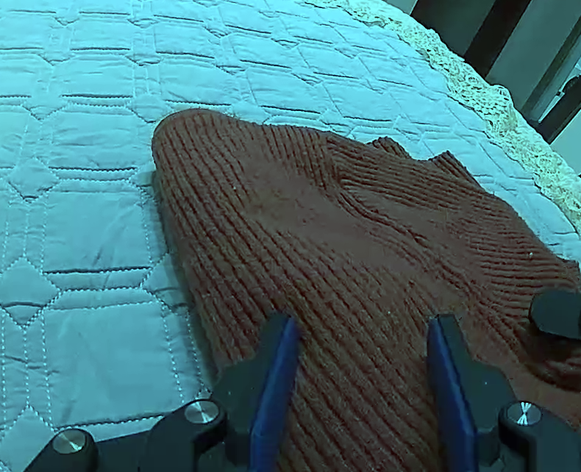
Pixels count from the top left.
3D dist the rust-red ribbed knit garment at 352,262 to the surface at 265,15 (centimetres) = 33.2
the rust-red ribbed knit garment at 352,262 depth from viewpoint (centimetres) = 14.2
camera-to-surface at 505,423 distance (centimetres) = 7.0
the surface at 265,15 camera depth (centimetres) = 39.1
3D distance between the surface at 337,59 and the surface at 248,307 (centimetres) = 30.2
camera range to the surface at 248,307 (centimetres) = 13.4
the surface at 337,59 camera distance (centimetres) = 37.4
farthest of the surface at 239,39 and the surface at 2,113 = surface at 239,39
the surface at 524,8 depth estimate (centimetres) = 246.7
